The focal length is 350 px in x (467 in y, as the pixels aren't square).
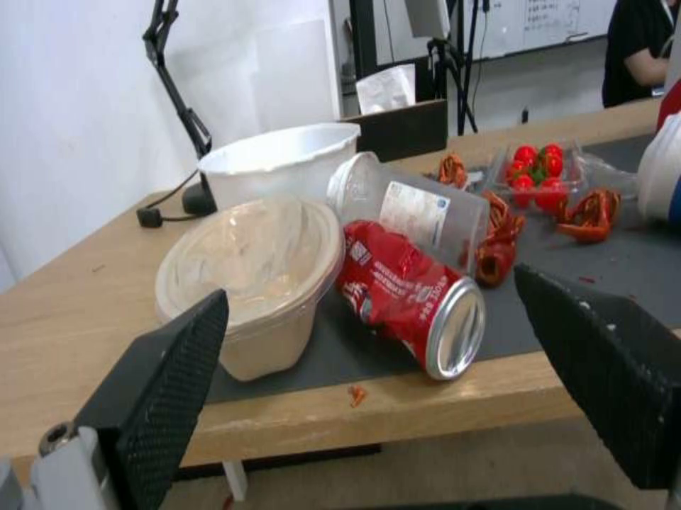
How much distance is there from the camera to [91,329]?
37.6cm

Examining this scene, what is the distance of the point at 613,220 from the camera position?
1.184 feet

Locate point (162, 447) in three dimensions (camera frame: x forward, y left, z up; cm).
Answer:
(8.0, 4.1, -3.3)

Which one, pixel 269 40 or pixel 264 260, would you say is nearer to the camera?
pixel 264 260

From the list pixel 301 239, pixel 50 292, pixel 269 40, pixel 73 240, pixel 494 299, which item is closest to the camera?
pixel 301 239

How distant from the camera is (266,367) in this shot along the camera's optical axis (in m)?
0.253

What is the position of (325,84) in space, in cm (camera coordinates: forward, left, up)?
(75.0, 2.9, 28.4)

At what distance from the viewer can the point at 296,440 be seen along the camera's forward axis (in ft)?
0.778

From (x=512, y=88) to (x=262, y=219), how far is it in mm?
2959

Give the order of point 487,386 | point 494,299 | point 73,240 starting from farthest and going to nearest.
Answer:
point 73,240 → point 494,299 → point 487,386

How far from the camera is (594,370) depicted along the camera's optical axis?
8.1 centimetres

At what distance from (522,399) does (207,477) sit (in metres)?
1.262

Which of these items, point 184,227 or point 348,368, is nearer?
point 348,368

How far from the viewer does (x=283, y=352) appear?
24.8 centimetres

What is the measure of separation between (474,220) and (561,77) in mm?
3114

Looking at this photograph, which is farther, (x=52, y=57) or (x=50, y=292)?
(x=52, y=57)

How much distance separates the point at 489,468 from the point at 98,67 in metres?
1.310

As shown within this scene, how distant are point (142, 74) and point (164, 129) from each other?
0.097 m

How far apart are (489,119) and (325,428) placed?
118.37 inches

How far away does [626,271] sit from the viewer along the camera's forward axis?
0.292 meters

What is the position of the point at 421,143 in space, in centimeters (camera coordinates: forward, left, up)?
(72.5, -17.4, 18.2)

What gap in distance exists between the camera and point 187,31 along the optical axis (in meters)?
0.756

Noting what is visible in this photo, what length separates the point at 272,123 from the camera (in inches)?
31.18
